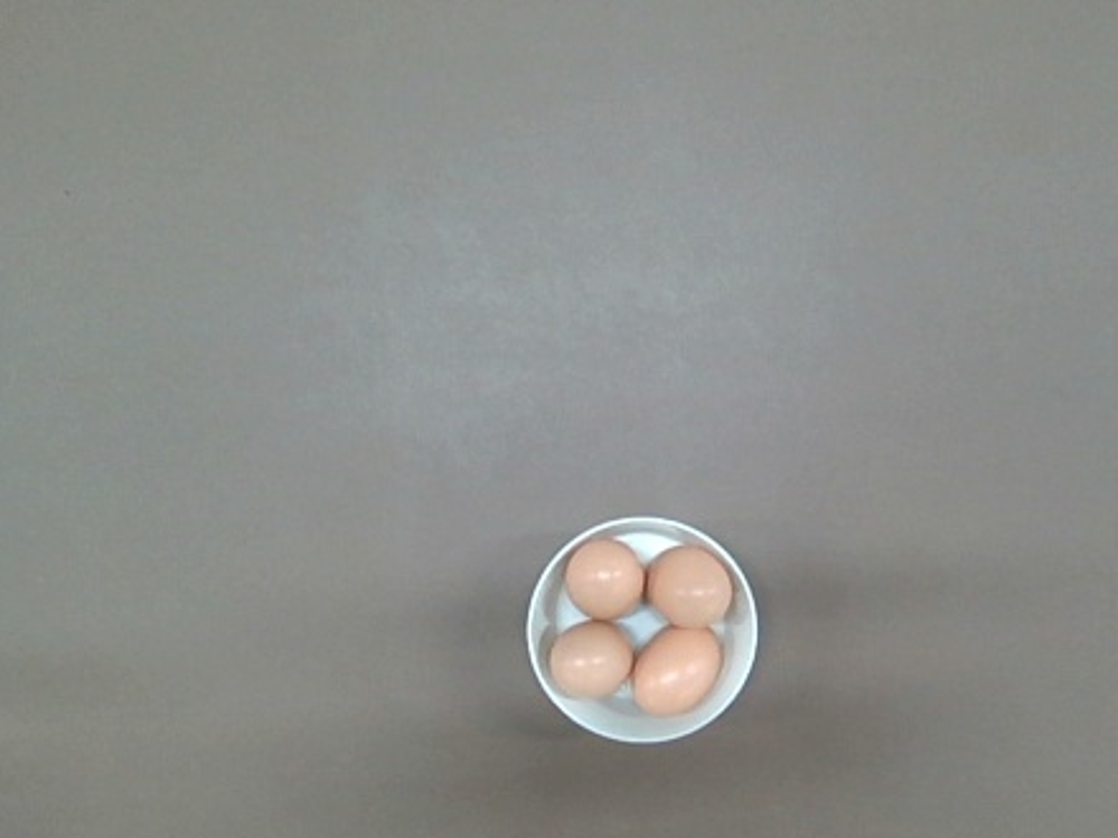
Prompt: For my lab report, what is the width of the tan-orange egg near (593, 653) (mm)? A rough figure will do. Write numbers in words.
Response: Forty-three millimetres.

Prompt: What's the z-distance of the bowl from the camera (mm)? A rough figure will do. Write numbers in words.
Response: Five hundred twenty-nine millimetres.

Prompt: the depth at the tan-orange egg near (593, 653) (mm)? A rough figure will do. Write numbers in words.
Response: Five hundred ten millimetres.

